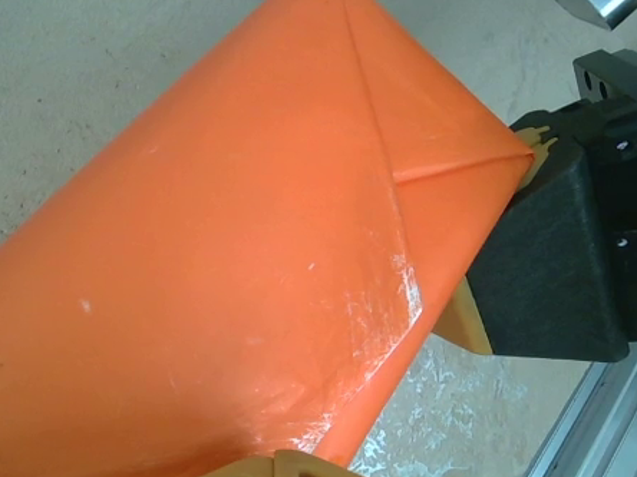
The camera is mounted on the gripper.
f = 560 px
Input: What distance separates the spot at pixel <283, 205> from the camera? [cm]
Output: It's roughly 10 cm from the lens.
Input: Who is nearer to the camera, the spot at pixel <499, 364> or the spot at pixel <244, 297>?
Output: The spot at pixel <244, 297>, I think.
Input: which of the spot at pixel <545, 291> and the spot at pixel <72, 312> does the camera see from farther away
Output: I'd go with the spot at pixel <545, 291>.
Input: Distance of the spot at pixel <540, 285> from the lens? [cm]
Output: Looks like 15 cm.
Input: What's the z-distance of the spot at pixel <616, 344> from the camera? [cm]
Output: It's 15 cm away.
